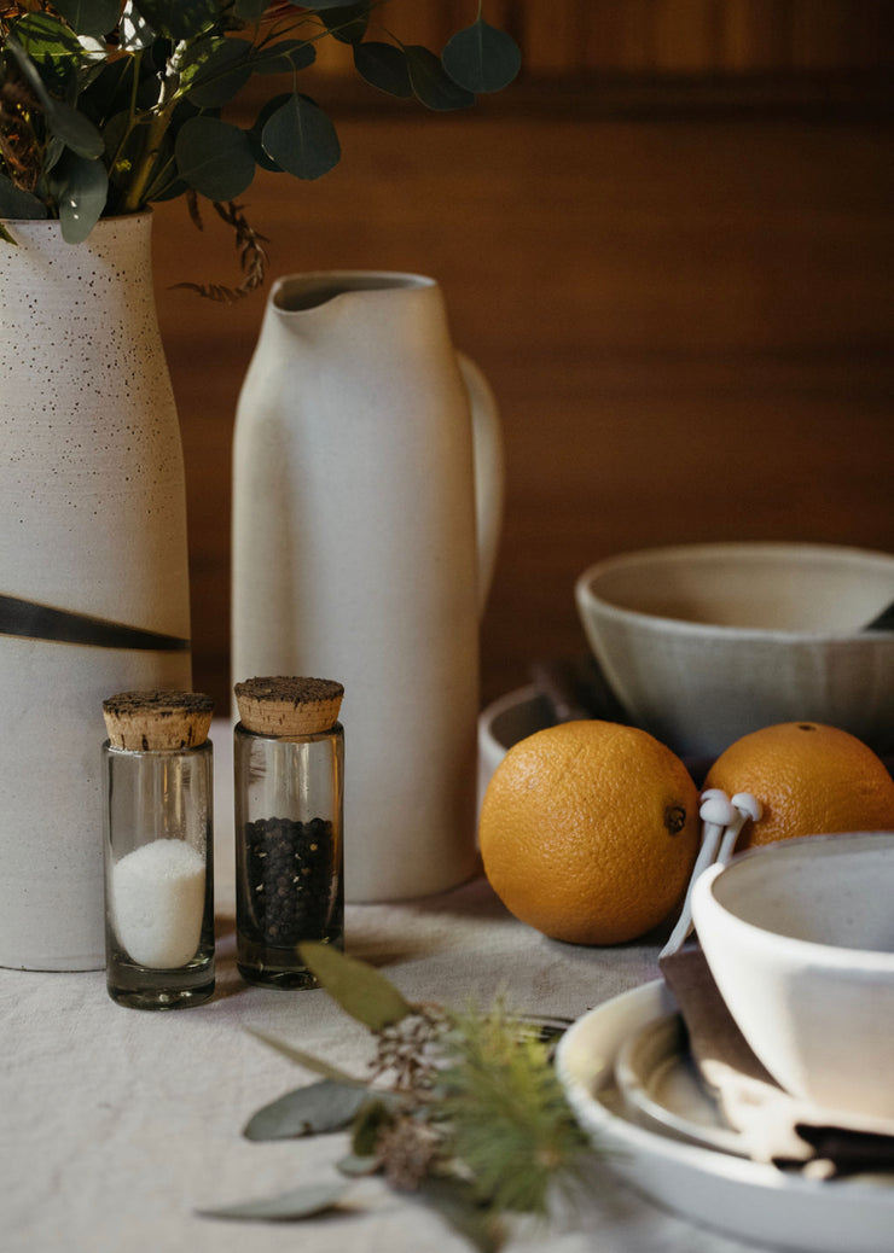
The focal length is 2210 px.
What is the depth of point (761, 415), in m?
1.267
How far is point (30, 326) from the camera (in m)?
0.781
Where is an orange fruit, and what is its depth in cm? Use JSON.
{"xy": [590, 831], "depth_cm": 79.7}
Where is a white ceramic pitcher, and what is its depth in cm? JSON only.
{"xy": [372, 552], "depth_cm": 86.1}
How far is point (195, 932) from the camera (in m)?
0.776
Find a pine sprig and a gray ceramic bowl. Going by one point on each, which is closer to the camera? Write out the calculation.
Pine sprig: at (505, 1113), depth ≈ 64.3 cm
Gray ceramic bowl: at (743, 640), depth ≈ 91.3 cm
Depths: 64.3 < 91.3
Closer: pine sprig
